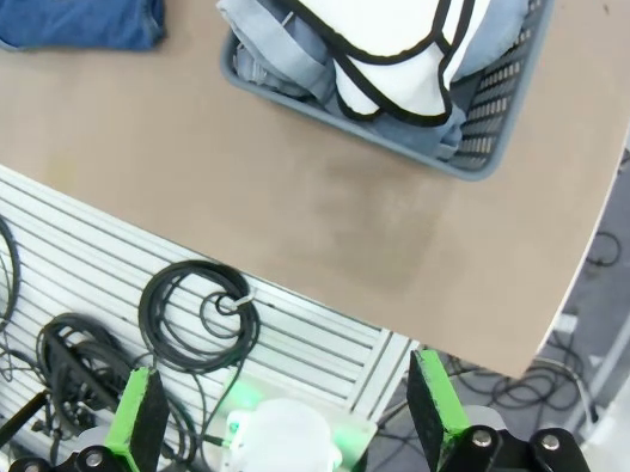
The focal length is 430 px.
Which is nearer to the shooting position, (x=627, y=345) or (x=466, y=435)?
(x=466, y=435)

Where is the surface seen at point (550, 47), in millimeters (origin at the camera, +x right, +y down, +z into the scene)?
(258, -211, 398)

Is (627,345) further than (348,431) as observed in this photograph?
Yes

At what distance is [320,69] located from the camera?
31.0 cm

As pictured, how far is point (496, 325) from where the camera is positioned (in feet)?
1.457

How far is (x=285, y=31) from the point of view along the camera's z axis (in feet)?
0.930

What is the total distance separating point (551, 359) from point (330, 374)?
43.63 inches

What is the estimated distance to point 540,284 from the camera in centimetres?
43.4

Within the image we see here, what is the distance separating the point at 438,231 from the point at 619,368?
1426 millimetres

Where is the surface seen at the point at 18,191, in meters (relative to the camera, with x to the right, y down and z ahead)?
(-0.492, -0.081, 0.604)

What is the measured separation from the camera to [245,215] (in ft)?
1.460

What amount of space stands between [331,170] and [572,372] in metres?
1.401

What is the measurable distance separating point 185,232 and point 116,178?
0.103 m

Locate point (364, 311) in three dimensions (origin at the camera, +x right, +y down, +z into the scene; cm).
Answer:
(5.2, 7.9, 45.2)

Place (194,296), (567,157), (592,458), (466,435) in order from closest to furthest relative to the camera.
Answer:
1. (466,435)
2. (567,157)
3. (194,296)
4. (592,458)

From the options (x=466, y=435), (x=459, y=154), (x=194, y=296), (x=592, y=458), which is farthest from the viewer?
(x=592, y=458)

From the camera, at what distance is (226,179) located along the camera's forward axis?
1.446 feet

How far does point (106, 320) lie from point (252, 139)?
402mm

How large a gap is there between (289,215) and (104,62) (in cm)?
27.9

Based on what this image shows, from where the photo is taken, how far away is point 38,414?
0.651 m

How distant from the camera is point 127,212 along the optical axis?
1.485ft

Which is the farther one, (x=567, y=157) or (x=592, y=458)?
(x=592, y=458)

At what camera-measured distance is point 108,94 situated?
0.435 metres
